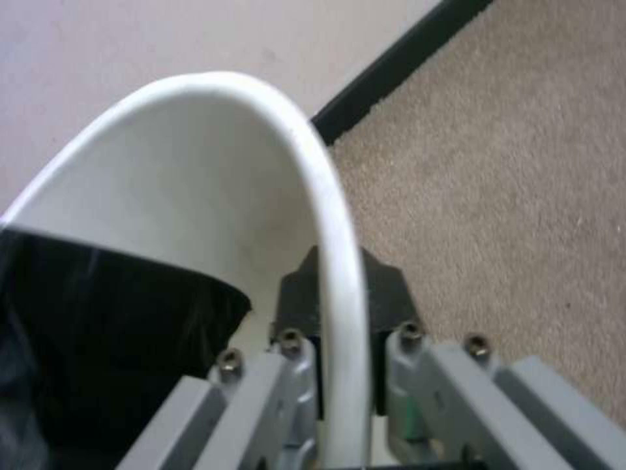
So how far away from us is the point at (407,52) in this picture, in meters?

0.495 m

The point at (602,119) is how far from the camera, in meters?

0.357 m

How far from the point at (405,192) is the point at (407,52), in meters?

0.192 m

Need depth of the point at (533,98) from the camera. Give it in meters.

0.401 m

